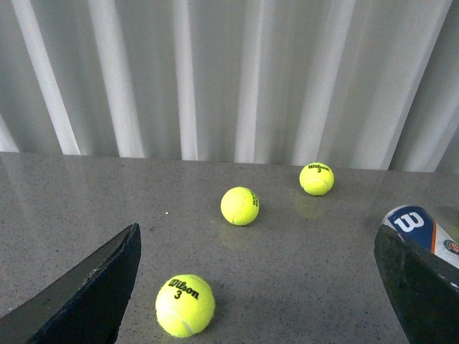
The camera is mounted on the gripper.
The planar move that aligns the end effector with the yellow ball at (185, 301) is 5.7 cm left and 20.5 cm down.
Horizontally, the can at (410, 220) is offset from the gripper to the right.
The distance from the camera to the yellow ball at (185, 301) is 31.2 cm.
